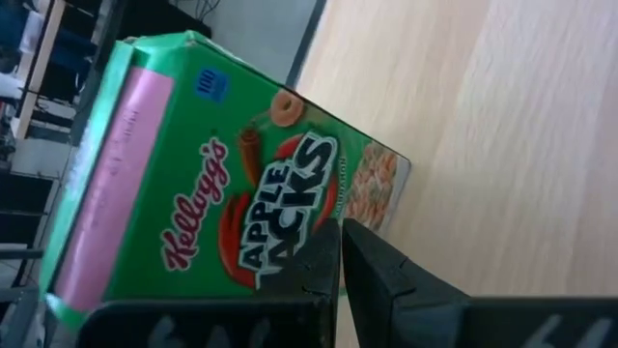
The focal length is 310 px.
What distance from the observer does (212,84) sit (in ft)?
0.283

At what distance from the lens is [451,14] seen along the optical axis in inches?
6.08

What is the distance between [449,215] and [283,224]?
0.077 metres

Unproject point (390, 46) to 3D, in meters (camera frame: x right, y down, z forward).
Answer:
(0.044, -0.072, 0.173)

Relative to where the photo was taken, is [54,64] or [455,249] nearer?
[455,249]

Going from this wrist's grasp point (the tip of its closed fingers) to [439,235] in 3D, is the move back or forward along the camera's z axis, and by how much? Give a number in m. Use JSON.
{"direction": "forward", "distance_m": 0.031}

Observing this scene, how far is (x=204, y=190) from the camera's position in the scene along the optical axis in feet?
0.301

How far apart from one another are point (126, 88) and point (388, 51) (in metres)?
0.136

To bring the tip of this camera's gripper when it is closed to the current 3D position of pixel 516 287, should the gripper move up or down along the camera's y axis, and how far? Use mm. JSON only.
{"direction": "down", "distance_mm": 23}

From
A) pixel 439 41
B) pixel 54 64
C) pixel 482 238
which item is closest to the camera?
pixel 482 238

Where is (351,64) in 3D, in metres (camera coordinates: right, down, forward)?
(0.024, -0.067, 0.187)

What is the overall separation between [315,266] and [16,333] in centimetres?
336.4

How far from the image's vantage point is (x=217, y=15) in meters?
2.229

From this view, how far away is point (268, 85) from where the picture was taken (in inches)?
3.78

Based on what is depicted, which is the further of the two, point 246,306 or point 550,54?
point 550,54

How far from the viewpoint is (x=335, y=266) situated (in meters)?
0.071

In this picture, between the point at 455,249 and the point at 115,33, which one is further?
the point at 115,33

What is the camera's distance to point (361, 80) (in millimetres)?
180

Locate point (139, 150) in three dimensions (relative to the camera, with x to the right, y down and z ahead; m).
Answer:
(-0.045, -0.007, 0.082)

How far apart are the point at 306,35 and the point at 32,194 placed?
401.9cm

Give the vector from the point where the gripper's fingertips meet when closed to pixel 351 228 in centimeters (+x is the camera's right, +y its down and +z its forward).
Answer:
(0.2, -0.3, -1.4)

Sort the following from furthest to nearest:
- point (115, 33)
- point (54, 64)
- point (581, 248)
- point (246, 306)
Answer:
1. point (54, 64)
2. point (115, 33)
3. point (581, 248)
4. point (246, 306)

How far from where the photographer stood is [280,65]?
1.723 metres

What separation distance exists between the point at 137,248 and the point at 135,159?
0.080 ft

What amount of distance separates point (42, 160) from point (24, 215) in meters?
0.661

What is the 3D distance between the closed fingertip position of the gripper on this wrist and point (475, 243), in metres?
0.063

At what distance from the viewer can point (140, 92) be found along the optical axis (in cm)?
8.3
